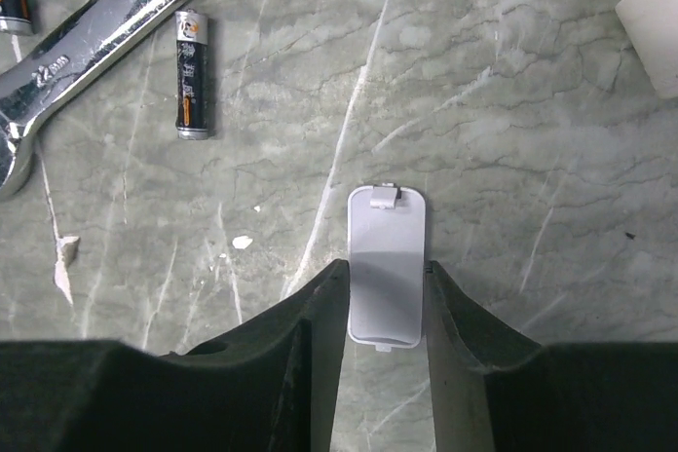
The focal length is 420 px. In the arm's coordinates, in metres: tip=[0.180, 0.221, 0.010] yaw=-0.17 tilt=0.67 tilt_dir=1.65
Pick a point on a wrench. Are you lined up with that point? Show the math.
Wrench: at (127, 9)
Where the gripper would land, going straight down: (386, 265)
Gap right in the image ≈ -0.088 m
Gap up in the image ≈ 0.089 m
Image right, in the arm's axes = (cos(yaw), sin(yaw)) = (cos(-0.17), sin(-0.17)) = (0.986, -0.169)
Image up, in the arm's axes = (-sin(yaw), cos(yaw)) = (0.169, 0.986)
Move = gap right * image right + gap up * image up = -0.088 * (0.986, -0.169) + 0.089 * (0.169, 0.986) = (-0.072, 0.103) m
New position = tip + move = (0.180, 0.221) + (-0.072, 0.103) = (0.108, 0.324) m
Distance to move = sqrt((-0.072)^2 + 0.103^2) = 0.126 m
Lined up (within 0.02 m)? 0.126 >= 0.02, so no
